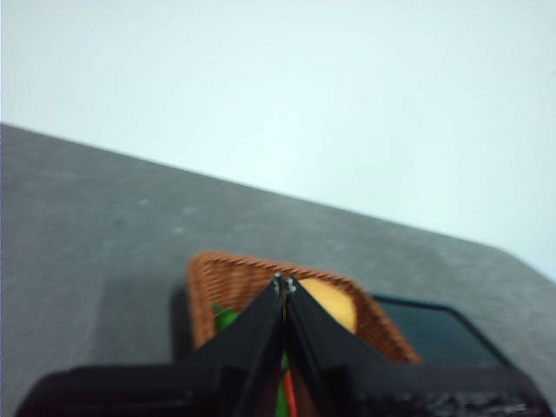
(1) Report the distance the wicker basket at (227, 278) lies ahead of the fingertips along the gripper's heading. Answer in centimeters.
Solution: 22.3 cm
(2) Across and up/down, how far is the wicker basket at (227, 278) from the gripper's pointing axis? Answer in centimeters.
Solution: left by 5.6 cm, down by 12.7 cm
